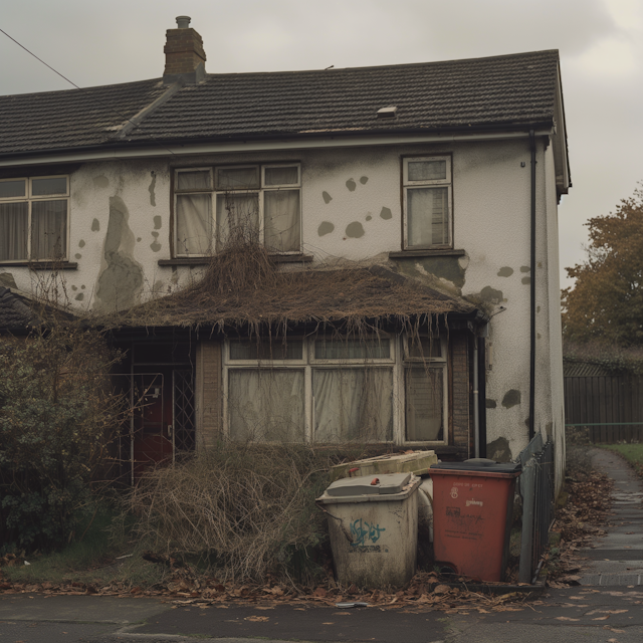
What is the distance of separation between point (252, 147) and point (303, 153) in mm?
799

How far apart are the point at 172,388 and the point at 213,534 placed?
4.66 meters

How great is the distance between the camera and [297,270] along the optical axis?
40.3 feet

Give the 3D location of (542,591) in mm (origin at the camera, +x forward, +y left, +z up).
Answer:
(7289, -1992, -2437)

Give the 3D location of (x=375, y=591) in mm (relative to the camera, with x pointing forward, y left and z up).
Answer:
(7406, -493, -2476)

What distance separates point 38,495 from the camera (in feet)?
29.1

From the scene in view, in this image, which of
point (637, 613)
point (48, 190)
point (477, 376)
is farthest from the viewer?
point (48, 190)

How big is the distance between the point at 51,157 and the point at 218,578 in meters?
8.15

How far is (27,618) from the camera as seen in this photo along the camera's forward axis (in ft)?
22.4

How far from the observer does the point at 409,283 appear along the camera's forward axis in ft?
37.9

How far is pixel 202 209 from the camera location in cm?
1291

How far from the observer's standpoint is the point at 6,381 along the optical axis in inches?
347

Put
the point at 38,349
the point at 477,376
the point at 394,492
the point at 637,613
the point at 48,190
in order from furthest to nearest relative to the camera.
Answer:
1. the point at 48,190
2. the point at 477,376
3. the point at 38,349
4. the point at 394,492
5. the point at 637,613

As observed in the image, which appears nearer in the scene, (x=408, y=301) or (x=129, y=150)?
(x=408, y=301)

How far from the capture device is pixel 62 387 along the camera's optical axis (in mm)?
9227

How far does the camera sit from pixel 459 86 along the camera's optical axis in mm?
13359

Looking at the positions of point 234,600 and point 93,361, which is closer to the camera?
point 234,600

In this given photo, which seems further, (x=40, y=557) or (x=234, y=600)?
(x=40, y=557)

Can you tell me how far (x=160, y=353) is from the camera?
1251 centimetres

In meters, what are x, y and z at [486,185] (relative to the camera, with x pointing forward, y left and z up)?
(11.84, -2.42, 2.00)

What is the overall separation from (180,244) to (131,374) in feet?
7.47

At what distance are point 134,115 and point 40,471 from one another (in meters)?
7.36

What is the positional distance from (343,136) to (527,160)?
2.74 meters
